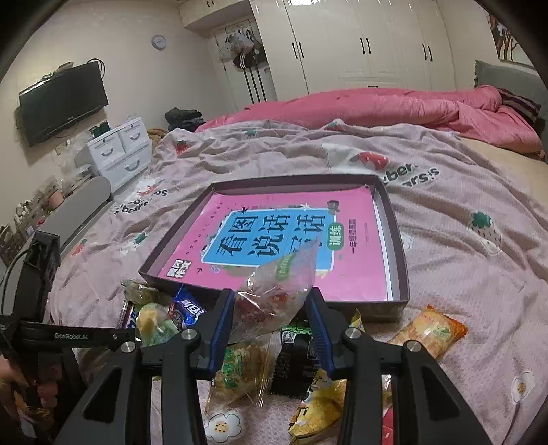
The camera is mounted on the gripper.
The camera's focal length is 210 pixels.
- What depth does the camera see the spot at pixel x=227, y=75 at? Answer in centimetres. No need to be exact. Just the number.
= 257
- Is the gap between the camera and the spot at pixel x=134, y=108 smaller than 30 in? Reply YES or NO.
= NO
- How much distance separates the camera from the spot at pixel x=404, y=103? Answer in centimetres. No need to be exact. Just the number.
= 55
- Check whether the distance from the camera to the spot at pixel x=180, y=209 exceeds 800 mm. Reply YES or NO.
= NO
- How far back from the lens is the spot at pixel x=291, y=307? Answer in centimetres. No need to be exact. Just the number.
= 11
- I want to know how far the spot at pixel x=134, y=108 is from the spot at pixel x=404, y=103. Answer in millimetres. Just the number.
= 2151
